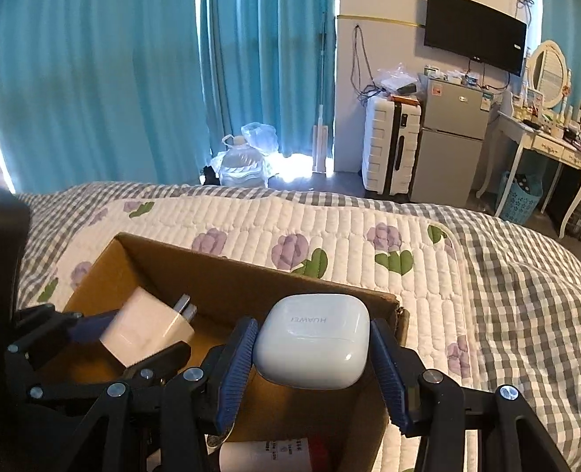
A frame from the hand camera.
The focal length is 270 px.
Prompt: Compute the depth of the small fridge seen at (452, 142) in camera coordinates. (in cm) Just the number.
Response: 130.3

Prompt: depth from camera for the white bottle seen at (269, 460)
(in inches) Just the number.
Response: 5.2

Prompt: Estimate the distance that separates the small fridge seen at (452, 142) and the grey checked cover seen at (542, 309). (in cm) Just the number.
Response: 144.0

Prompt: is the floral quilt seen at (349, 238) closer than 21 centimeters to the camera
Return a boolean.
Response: False

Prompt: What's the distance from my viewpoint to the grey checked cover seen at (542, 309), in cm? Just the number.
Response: 18.9

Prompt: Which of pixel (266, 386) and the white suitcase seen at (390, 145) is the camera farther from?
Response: white suitcase seen at (390, 145)

